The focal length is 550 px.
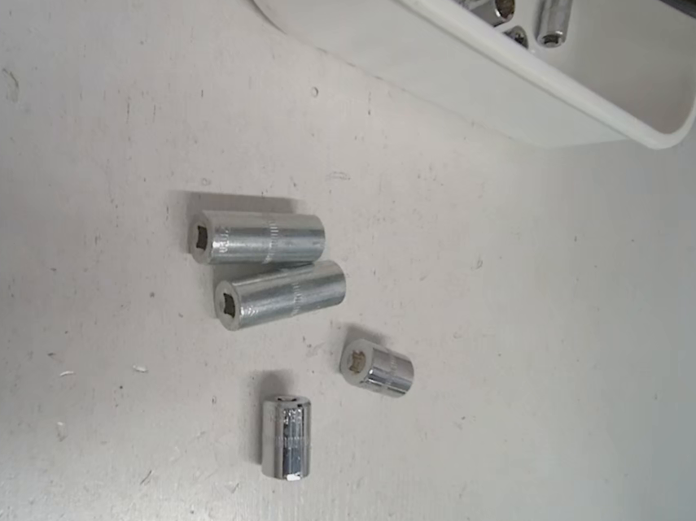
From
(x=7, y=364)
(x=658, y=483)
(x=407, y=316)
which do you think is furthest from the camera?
(x=658, y=483)

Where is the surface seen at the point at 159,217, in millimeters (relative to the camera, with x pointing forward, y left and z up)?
(171, 62, 13)

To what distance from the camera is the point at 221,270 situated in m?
0.189

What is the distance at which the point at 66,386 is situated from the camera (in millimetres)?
149

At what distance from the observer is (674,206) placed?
475 millimetres

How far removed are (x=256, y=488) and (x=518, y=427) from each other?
17.5cm

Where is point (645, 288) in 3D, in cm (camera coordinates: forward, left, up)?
(44.0, -19.6, -1.8)

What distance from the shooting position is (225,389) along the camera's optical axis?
0.191 metres

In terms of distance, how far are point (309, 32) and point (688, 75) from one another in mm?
199

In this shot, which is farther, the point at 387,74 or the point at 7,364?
the point at 387,74

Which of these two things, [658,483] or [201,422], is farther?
[658,483]

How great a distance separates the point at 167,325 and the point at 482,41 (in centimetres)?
13.1

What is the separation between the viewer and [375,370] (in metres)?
0.225

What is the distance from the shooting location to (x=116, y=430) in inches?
6.34

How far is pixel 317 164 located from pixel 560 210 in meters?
0.190

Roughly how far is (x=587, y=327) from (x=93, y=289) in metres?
0.316

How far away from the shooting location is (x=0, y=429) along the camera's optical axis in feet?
0.445

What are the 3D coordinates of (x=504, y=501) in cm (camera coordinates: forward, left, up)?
(31.7, -7.7, -11.9)

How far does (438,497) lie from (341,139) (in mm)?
165

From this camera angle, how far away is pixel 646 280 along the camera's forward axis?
17.33 inches

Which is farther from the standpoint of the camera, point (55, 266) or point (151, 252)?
point (151, 252)

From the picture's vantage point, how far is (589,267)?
0.385m

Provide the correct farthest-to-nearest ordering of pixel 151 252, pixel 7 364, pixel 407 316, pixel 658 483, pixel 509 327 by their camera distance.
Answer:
pixel 658 483 → pixel 509 327 → pixel 407 316 → pixel 151 252 → pixel 7 364
